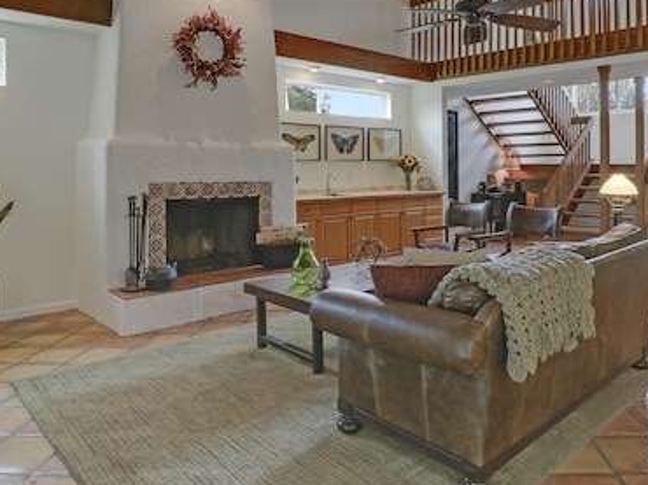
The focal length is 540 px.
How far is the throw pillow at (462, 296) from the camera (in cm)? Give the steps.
Endpoints: (445, 292), (486, 302)
True size ≈ 16.8 cm
Size in the image = √((486 - 445)² + (302 - 292)²) = 42 px
Depth = focal length · true size / size in the image = 540 · 16.8 / 42 = 216.0 cm
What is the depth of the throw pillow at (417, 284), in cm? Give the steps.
Endpoints: (369, 269), (451, 269)
True size ≈ 35.5 cm
Size in the image = 451 - 369 = 82 px
Depth = focal length · true size / size in the image = 540 · 35.5 / 82 = 233.8 cm
